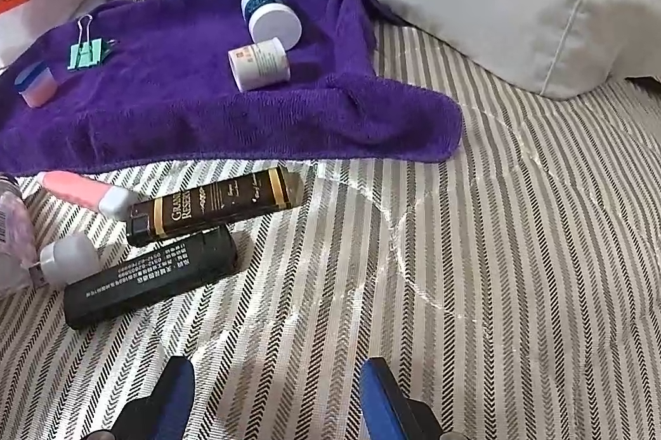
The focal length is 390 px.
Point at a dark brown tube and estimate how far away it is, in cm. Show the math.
Location: (256, 194)
Opposite edges: (127, 227), (286, 186)
Apparent size = sqrt((286 - 127)**2 + (227 - 186)**2) = 164 px
True size ~ 7.5 cm
Distance from the camera = focal length * true size / apparent size = 390 * 7.5 / 164 = 17.8 cm
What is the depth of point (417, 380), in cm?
12.4
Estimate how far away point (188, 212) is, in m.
0.169
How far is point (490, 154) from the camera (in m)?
0.178
